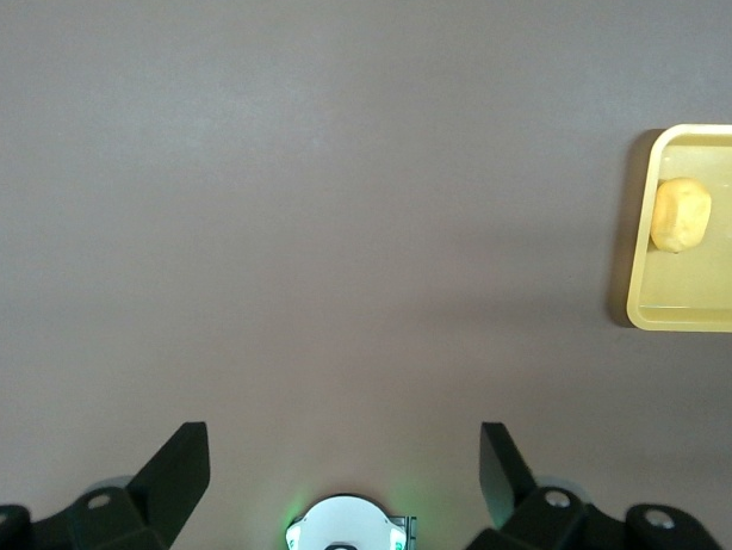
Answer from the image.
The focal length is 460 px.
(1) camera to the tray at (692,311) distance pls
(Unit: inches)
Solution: 23.4 in.
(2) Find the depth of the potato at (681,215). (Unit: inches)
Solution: 21.0 in.
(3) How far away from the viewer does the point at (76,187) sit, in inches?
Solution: 23.4 in.
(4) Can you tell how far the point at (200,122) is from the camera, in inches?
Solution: 22.3 in.
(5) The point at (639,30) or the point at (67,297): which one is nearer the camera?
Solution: The point at (639,30).
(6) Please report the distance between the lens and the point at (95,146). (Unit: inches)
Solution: 22.9 in.
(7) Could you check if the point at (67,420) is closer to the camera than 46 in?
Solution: Yes.
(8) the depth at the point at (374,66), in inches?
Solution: 21.4 in.
